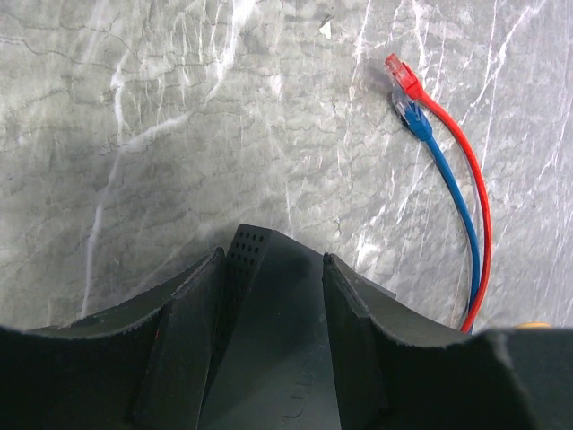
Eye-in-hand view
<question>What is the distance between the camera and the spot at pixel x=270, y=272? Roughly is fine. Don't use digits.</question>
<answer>six inches</answer>
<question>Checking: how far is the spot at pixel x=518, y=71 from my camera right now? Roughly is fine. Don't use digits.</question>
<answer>fourteen inches</answer>
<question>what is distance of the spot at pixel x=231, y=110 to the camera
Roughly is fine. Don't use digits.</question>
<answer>six inches</answer>
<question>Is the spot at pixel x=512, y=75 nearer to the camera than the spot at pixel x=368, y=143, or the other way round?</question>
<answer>the spot at pixel x=368, y=143</answer>
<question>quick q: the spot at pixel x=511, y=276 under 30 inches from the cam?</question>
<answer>yes</answer>
